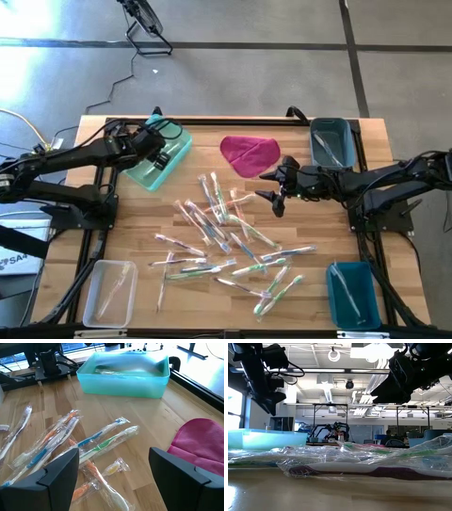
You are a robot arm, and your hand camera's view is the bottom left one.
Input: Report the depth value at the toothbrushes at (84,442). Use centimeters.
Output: ~31 centimeters
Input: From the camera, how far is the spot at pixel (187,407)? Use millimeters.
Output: ~391 millimeters
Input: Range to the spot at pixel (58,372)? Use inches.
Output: ~21 inches
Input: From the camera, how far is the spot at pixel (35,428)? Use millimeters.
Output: ~361 millimeters
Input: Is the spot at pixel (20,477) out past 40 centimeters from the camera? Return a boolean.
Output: False
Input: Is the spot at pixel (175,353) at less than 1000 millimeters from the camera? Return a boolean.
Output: False
